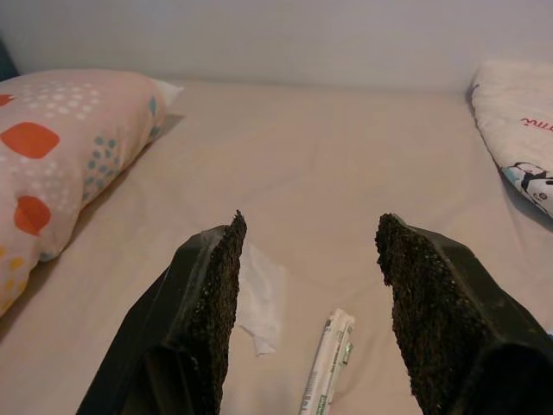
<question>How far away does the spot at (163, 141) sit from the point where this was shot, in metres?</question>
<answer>Roughly 0.749 m</answer>
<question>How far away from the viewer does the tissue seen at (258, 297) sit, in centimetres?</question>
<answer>Roughly 45.3 cm</answer>
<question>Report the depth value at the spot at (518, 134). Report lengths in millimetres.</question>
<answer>Roughly 682 mm</answer>
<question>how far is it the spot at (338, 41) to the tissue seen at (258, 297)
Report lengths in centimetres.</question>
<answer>Roughly 68.4 cm</answer>
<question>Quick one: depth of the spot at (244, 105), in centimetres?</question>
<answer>Roughly 85.0 cm</answer>
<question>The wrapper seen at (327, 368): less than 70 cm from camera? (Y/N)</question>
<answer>Y</answer>
